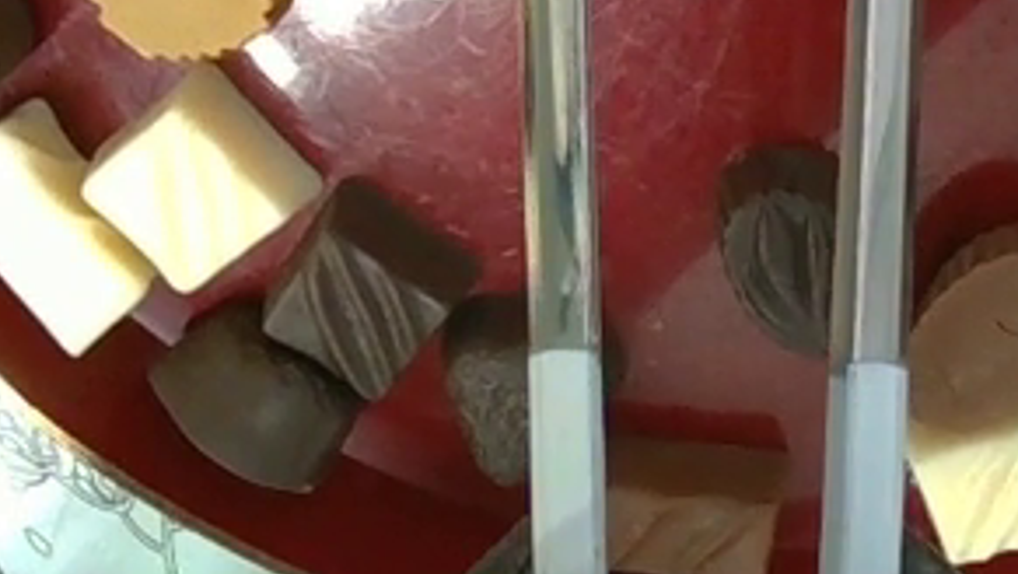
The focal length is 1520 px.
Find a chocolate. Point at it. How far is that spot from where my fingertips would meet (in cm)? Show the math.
Where the fingertips would meet: at (719, 550), depth: about 14.9 cm
Chocolate: at (369, 285), depth: about 23.5 cm
Ahead = object depth - fingertip depth = 23.5 - 14.9 = 8.6 cm
Right of the fingertips: about -5.5 cm
Down from the fingertips: about -3.0 cm
Distance = sqrt(ahead^2 + right^2 + down^2) = sqrt(8.6^2 + (-5.5)^2 + (-3.0)^2) = 10.6 cm
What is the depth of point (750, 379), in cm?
25.9
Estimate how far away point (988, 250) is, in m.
0.229
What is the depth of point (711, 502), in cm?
25.4
